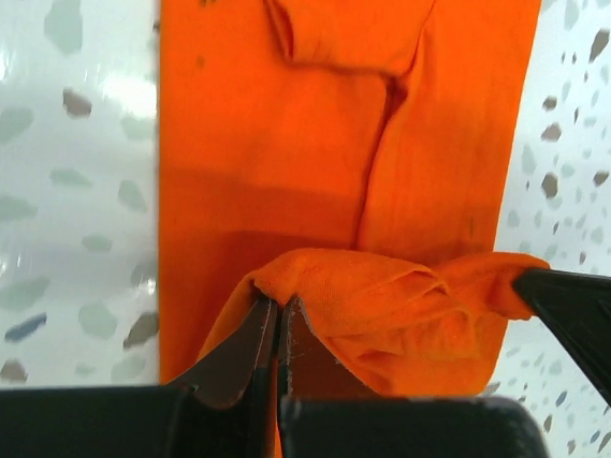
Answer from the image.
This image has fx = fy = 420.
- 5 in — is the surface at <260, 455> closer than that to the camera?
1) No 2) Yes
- 2
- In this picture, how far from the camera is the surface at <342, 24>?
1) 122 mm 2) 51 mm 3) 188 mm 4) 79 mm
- 3
